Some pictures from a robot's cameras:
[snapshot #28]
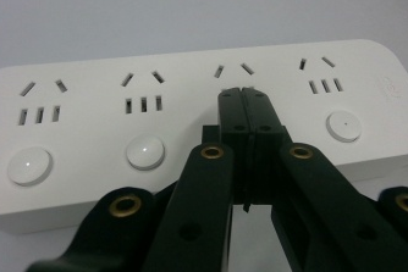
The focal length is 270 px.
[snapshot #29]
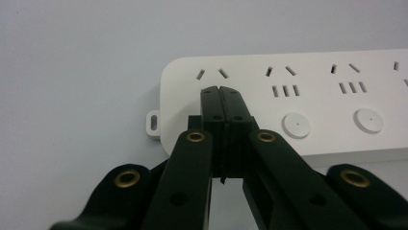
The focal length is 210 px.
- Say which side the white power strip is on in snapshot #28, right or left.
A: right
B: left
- B
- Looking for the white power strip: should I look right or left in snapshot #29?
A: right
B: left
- A
